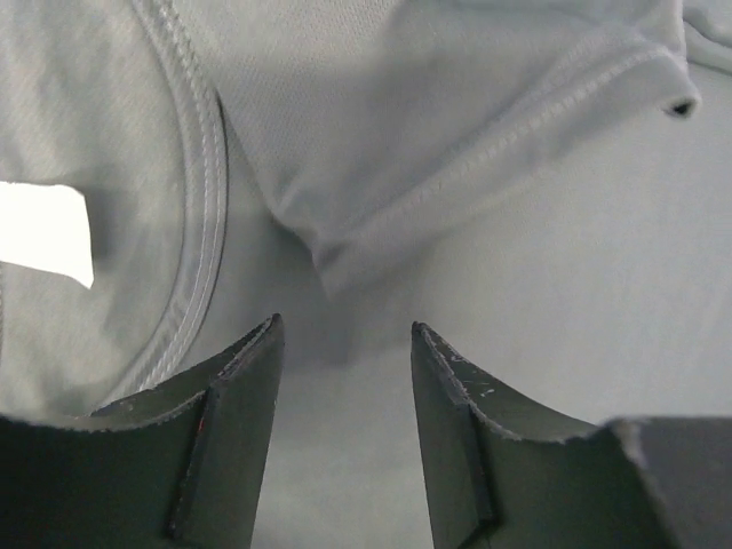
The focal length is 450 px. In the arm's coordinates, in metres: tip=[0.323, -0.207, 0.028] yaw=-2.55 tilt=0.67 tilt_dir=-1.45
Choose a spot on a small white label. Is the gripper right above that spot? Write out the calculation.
Small white label: at (44, 220)
Spot straight below the gripper: (333, 313)
Error right in the picture ≈ -0.084 m
Error up in the picture ≈ 0.038 m
Picture right, in the arm's axes = (cos(yaw), sin(yaw)) = (cos(-2.55), sin(-2.55)) = (-0.830, -0.558)
Picture up, in the arm's axes = (-sin(yaw), cos(yaw)) = (0.558, -0.830)
Move = error right × picture right + error up × picture up = -0.084 × (-0.830, -0.558) + 0.038 × (0.558, -0.830) = (0.091, 0.015) m
New position = tip + move = (0.323, -0.207) + (0.091, 0.015) = (0.414, -0.192) m
Length of the move = √(0.091² + 0.015²) = 0.092 m
Lined up (within 0.02 m)? 0.092 ≥ 0.02, so no
